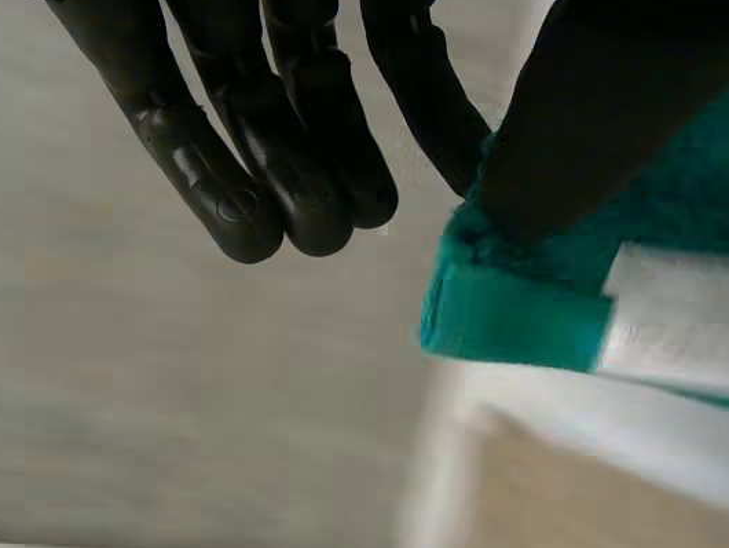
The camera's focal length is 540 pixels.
> Tell me if the spot at pixel (612, 404) is farther away than the spot at pixel (310, 537).
no
> For this image, determine the depth of the spot at pixel (116, 420).
That's 53.0 cm.
> Which lies at the greater depth: the spot at pixel (451, 493) or the spot at pixel (607, 470)?
It's the spot at pixel (451, 493).
> Tell me the distance between the camera and the spot at pixel (424, 423).
Estimated at 61.3 cm.
> What is the distance between the camera and the spot at pixel (229, 266)?
Close to 53.7 cm.
> What distance is there between the spot at pixel (424, 423) and the spot at pixel (607, 470)?
Straight line: 31.2 cm.
